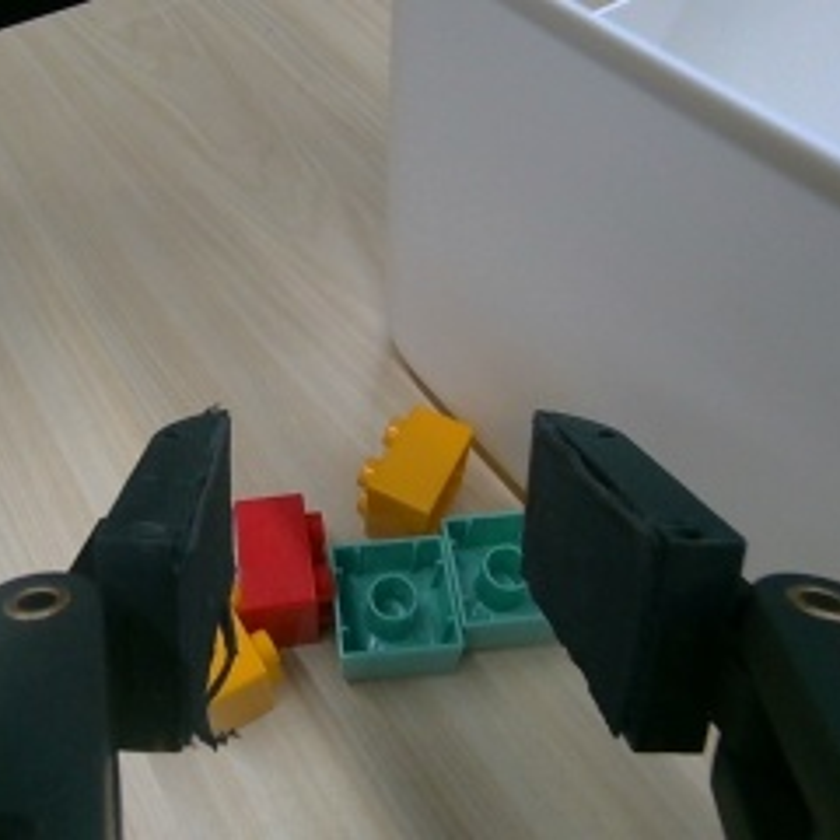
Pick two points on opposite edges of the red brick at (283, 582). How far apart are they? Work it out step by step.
Real size ≈ 4.1 cm
Opposite edges: (283, 495), (283, 645)
Size in the image = 645 - 495 = 150 px
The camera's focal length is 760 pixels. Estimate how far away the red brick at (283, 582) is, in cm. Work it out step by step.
Depth = focal length * real size / size in the image = 760 * 4.1 / 150 = 20.8 cm
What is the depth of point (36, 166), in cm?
34.7
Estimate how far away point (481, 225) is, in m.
0.179
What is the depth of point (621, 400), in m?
0.167
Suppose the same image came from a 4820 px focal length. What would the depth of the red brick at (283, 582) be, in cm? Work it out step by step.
Depth = focal length * real size / size in the image = 4820 * 4.1 / 150 = 131.7 cm
